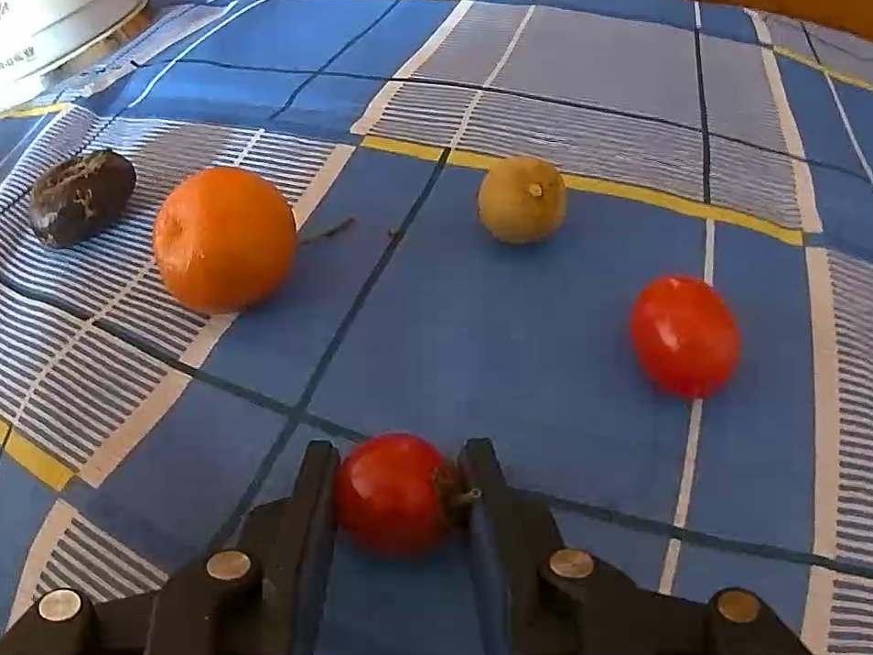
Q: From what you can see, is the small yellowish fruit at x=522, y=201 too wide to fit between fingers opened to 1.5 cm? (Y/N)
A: Y
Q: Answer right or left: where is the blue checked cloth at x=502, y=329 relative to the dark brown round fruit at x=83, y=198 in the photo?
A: Right
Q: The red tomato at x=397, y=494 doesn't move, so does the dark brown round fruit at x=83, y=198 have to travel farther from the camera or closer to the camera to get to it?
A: Closer
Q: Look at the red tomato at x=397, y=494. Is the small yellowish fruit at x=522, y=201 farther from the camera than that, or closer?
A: Farther
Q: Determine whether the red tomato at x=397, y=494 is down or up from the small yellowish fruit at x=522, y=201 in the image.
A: Down
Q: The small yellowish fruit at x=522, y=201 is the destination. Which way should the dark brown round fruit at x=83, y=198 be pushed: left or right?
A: Right
